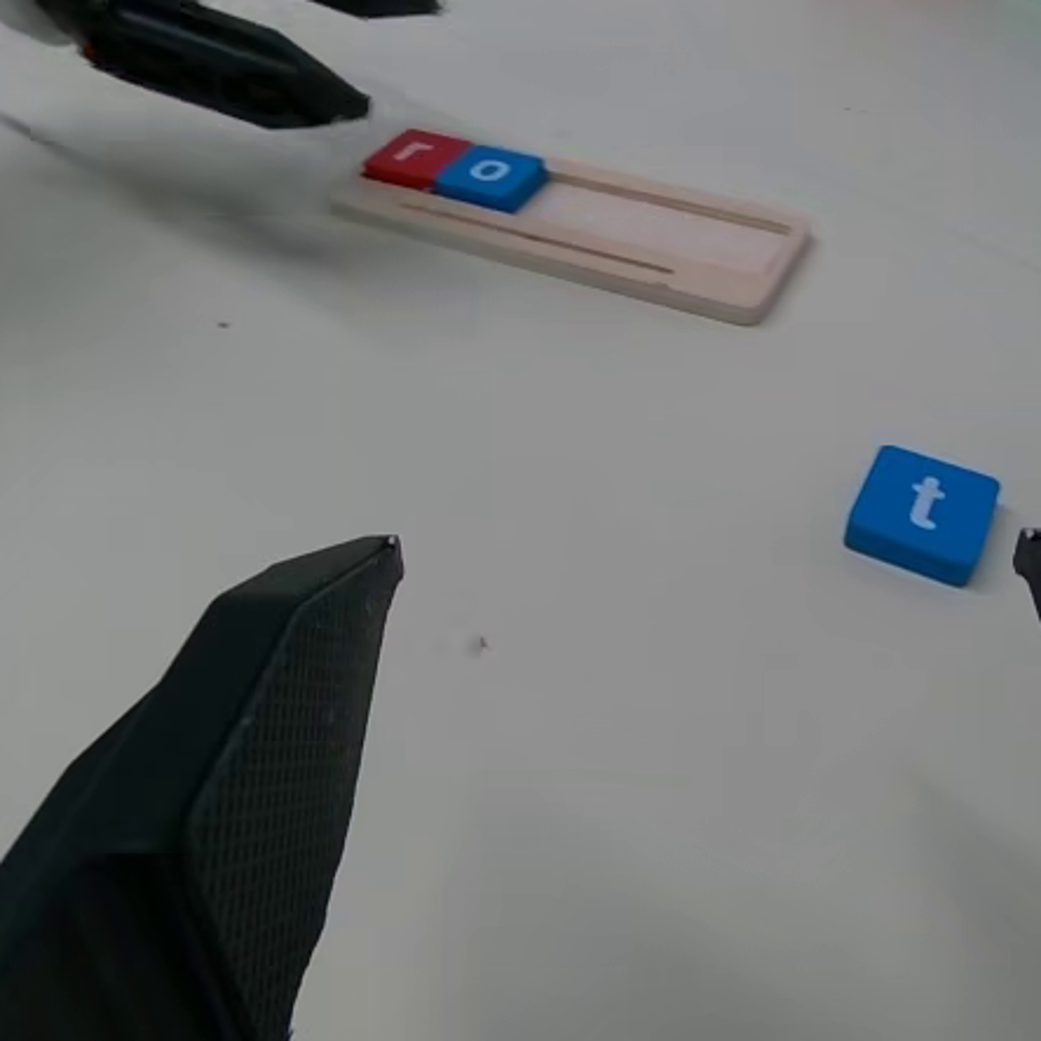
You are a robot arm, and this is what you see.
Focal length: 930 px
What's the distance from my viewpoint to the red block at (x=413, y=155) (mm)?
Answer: 341 millimeters.
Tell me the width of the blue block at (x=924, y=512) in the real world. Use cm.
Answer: 3.0 centimeters.
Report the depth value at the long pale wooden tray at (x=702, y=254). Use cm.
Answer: 31.3 centimeters.
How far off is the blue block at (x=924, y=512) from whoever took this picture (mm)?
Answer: 221 millimeters.
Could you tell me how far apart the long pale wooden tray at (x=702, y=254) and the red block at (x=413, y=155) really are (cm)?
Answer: 11.6 centimeters.
